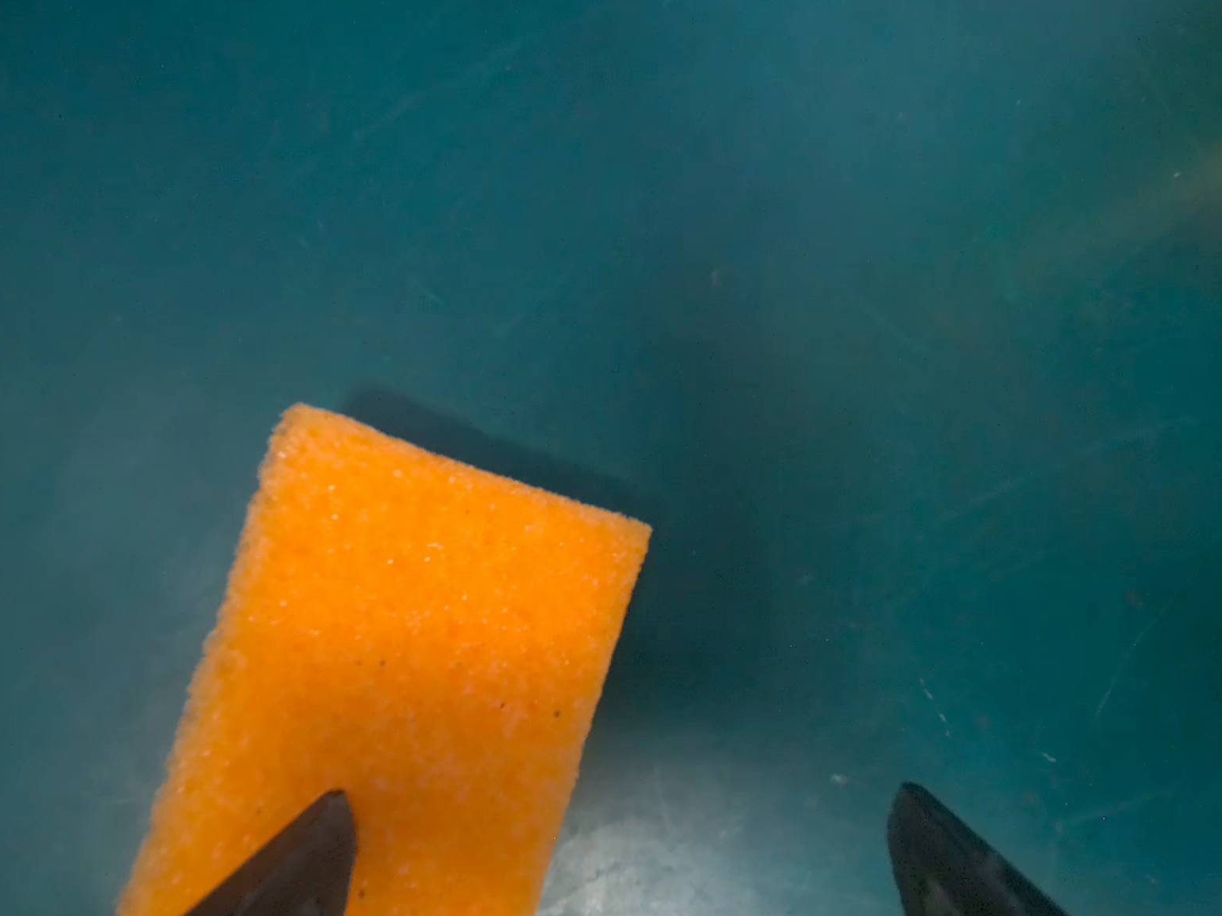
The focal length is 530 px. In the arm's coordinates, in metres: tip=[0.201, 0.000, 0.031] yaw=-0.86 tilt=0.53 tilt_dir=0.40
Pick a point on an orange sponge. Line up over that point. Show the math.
Orange sponge: pixel (399, 675)
Spot straight below the gripper: (596, 750)
Gap right in the image ≈ -0.041 m
Gap up in the image ≈ 0.018 m
Image right, in the arm's axes = (cos(yaw), sin(yaw)) = (cos(-0.86), sin(-0.86)) = (0.652, -0.758)
Image up, in the arm's axes = (-sin(yaw), cos(yaw)) = (0.758, 0.652)
Move = gap right × image right + gap up × image up = -0.041 × (0.652, -0.758) + 0.018 × (0.758, 0.652) = (-0.013, 0.043) m
Target = tip + move = (0.201, 0.000) + (-0.013, 0.043) = (0.188, 0.043) m
Distance to move = √((-0.013)² + 0.043²) = 0.045 m
Lined up before the move (within 0.02 m)? 0.045 ≥ 0.02, so no
